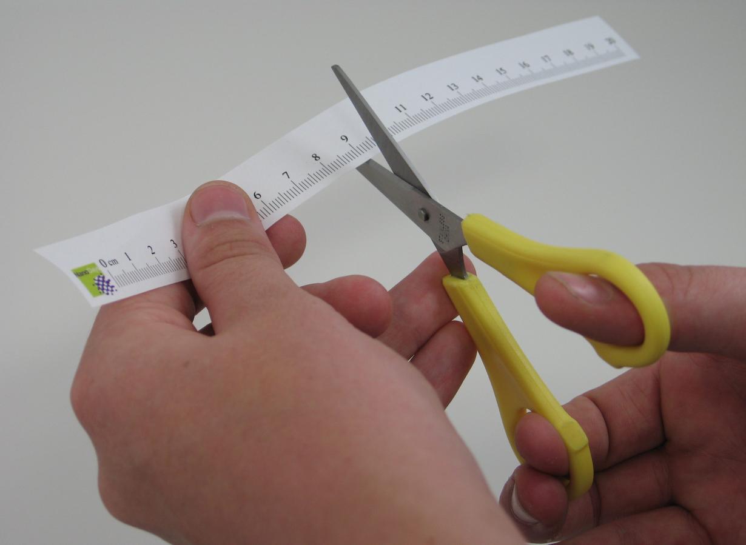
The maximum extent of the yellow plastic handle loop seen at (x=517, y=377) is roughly 70 mm.
